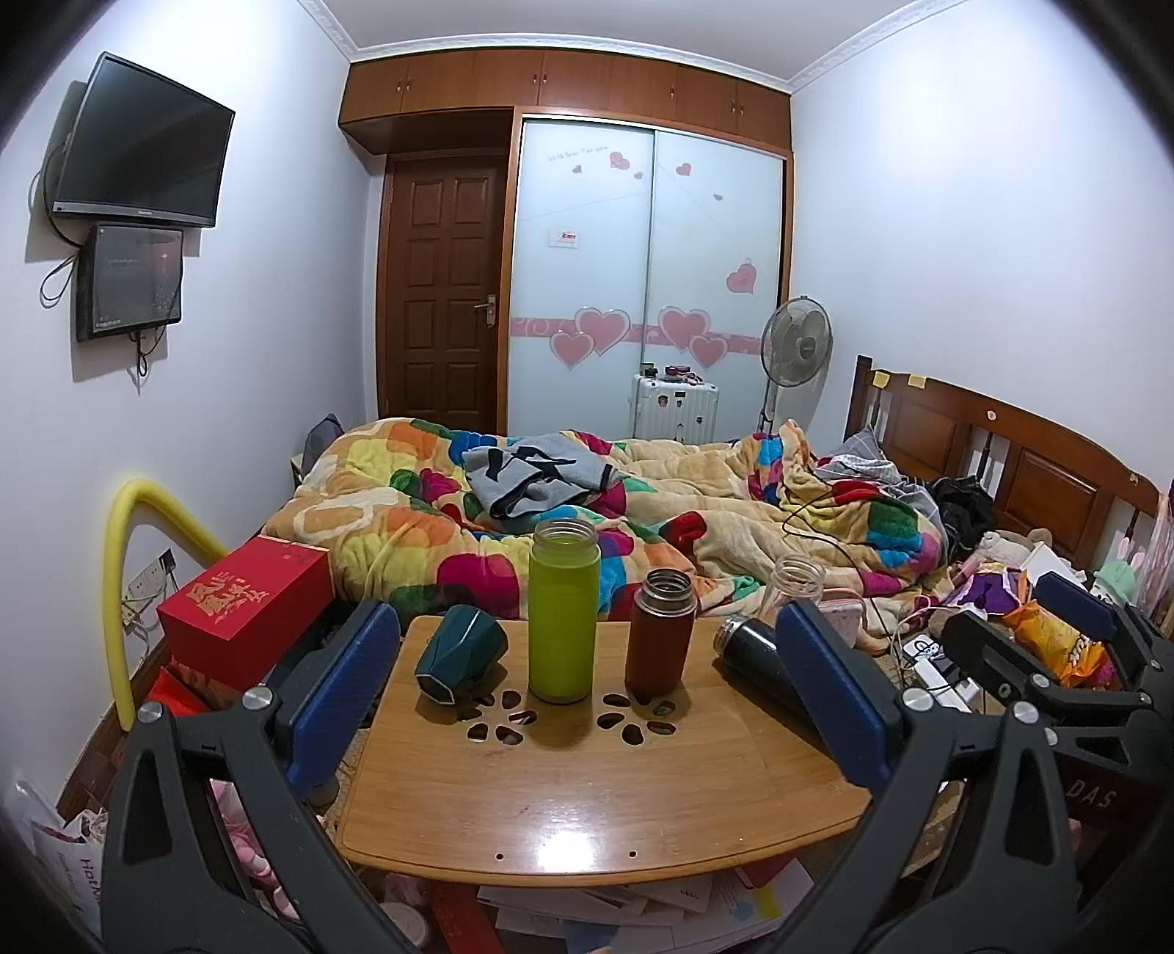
> If the robot grabbed at the view's centre and missed the red box located at x=234, y=621, on which side of the red box located at x=234, y=621 did that attempt land, left or right?
right
> In photo terms, if a rope tied to the red box located at x=234, y=621 is pulled rightwards, does the red box located at x=234, y=621 move toward the centre or away from the centre?
toward the centre
